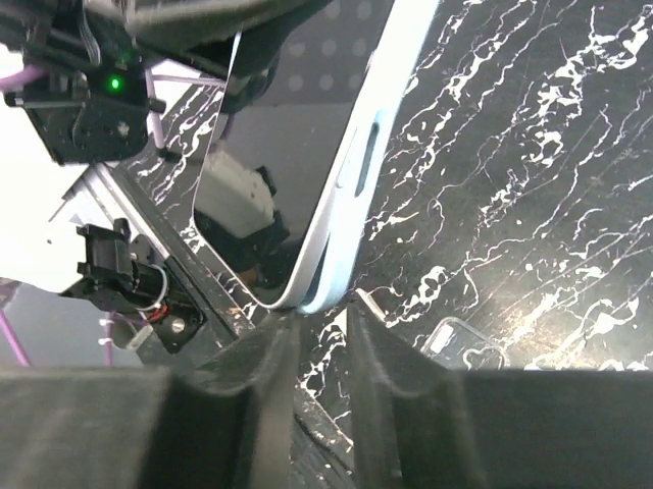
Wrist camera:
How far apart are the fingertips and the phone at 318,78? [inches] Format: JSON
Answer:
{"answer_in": 3.1}
